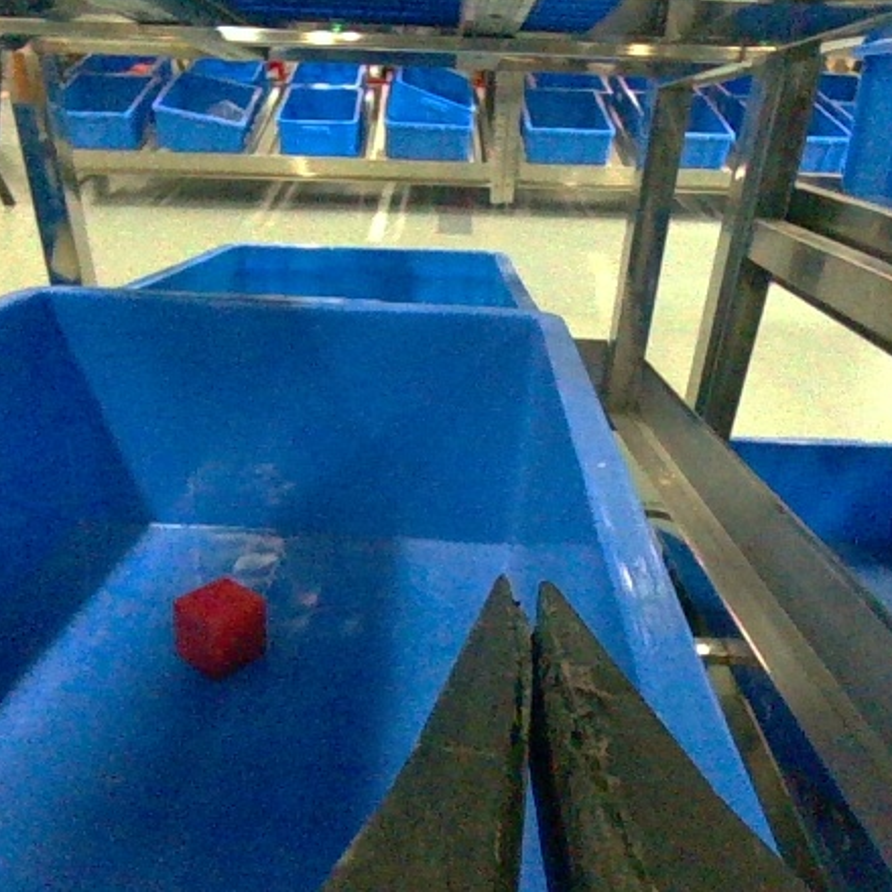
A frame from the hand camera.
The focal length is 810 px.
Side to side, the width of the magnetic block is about 1.9 in.
